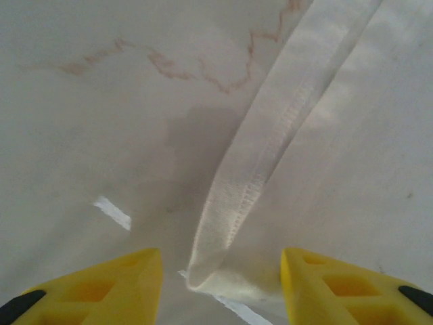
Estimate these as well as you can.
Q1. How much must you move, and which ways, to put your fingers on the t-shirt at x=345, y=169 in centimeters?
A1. 5.2 to the right, then 2.1 up, then 3.0 forward

